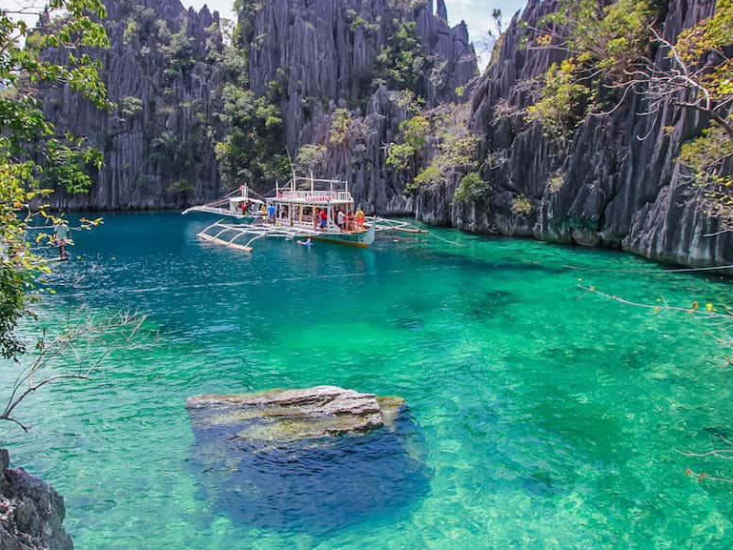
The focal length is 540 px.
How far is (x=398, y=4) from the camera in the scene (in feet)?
206

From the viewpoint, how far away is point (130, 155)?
61.7 metres

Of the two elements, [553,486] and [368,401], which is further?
[368,401]

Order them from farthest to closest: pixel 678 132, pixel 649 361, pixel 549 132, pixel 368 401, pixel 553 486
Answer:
pixel 549 132, pixel 678 132, pixel 649 361, pixel 368 401, pixel 553 486

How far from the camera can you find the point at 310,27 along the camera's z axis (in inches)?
2317

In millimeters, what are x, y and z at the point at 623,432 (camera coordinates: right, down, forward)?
(4404, 2671, 9294)

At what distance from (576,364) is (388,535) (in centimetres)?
723

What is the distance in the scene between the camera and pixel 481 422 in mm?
9869

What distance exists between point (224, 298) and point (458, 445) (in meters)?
12.9

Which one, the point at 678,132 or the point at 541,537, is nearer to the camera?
the point at 541,537

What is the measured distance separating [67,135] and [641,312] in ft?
52.1

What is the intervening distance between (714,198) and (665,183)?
189 inches

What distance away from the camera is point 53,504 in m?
4.97

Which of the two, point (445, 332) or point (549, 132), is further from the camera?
point (549, 132)

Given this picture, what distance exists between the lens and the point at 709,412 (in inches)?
386

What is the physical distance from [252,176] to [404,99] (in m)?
19.0

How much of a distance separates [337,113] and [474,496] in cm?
5136

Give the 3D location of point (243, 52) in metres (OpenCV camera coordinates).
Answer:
(-14.55, -26.40, 62.53)

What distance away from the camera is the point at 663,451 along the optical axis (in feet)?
28.3

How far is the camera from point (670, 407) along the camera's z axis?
33.1 feet

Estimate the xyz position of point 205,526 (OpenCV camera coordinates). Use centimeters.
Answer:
(-205, 320, 706)

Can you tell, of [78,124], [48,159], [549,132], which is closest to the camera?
[48,159]

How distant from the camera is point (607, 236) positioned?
89.5ft
